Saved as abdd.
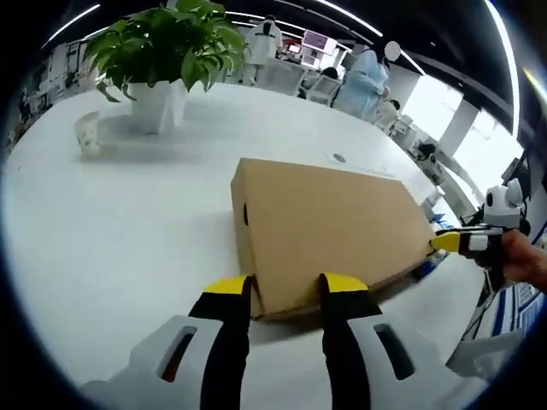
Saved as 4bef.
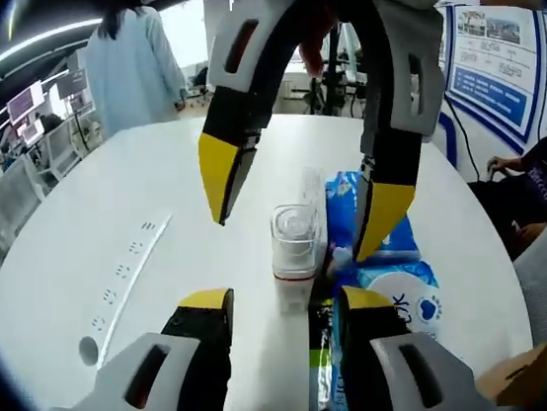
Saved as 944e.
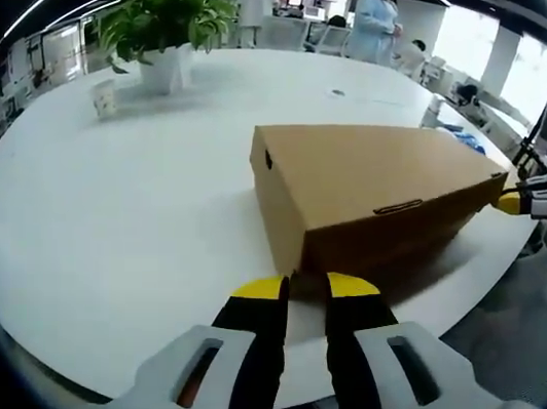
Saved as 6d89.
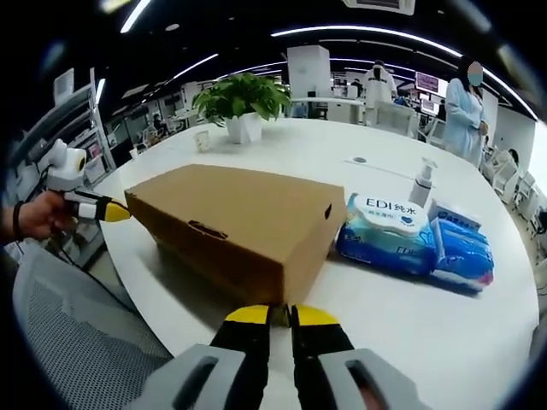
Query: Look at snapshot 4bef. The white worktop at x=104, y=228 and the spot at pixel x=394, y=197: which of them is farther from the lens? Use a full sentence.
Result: For the white worktop at x=104, y=228 versus the spot at pixel x=394, y=197, the deeper object is the white worktop at x=104, y=228.
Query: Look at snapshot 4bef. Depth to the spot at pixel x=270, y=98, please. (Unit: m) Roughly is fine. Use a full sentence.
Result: Along the camera's viewing axis, the spot at pixel x=270, y=98 is 0.09 meters out.
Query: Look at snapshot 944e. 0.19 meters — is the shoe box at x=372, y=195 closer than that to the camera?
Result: Yep
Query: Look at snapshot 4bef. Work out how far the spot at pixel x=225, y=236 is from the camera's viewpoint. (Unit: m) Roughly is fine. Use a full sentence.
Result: The z-distance from the camera to the spot at pixel x=225, y=236 is 0.26 meters.
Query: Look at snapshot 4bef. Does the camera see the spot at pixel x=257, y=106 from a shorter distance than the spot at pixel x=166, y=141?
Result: Yep
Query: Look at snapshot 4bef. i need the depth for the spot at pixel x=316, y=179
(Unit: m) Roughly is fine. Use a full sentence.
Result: From where the picture was taken, the spot at pixel x=316, y=179 is about 0.24 meters away.
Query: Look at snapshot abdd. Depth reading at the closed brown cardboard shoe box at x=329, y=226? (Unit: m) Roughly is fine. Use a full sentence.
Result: The estimated depth of the closed brown cardboard shoe box at x=329, y=226 from the camera is 0.15 meters.
